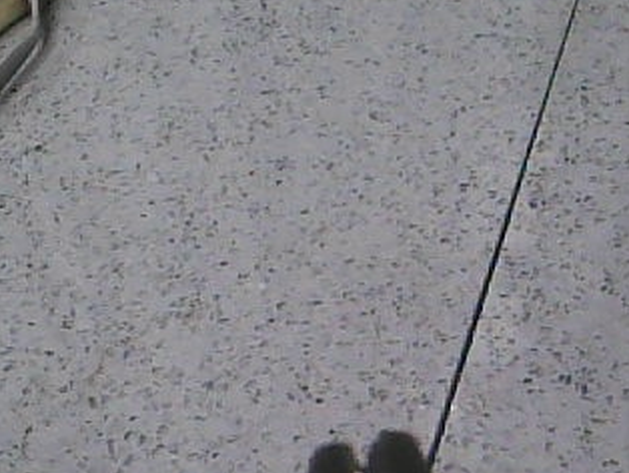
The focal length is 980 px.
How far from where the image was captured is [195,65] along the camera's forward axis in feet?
1.242

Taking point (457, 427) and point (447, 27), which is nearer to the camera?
point (457, 427)

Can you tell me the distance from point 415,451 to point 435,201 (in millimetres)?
223

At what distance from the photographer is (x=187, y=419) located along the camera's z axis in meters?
0.282

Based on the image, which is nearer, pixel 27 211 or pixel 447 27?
pixel 27 211

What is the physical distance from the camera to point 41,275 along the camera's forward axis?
1.046 ft

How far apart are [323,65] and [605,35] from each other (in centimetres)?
10.9

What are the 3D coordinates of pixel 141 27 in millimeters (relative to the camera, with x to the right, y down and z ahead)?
(-68, -83, 395)

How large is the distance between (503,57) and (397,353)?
0.453 feet

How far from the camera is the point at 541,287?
301 mm

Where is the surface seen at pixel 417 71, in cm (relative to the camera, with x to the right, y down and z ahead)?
(3.9, -6.2, 36.8)

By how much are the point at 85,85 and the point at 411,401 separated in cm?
18.1

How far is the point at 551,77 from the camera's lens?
0.364 m

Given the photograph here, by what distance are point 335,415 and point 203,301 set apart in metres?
0.058

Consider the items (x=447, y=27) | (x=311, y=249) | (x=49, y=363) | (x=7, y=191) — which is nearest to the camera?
(x=49, y=363)

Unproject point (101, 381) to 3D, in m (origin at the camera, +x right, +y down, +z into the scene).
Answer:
(-0.062, 0.043, 0.292)

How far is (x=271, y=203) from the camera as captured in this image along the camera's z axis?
33.1 cm

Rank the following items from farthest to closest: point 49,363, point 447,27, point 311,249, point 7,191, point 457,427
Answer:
point 447,27 > point 7,191 > point 311,249 > point 49,363 > point 457,427

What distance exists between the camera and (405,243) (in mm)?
316

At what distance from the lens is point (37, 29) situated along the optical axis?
1.281 ft

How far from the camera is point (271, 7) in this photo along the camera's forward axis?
398 mm

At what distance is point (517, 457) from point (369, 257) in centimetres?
8.1
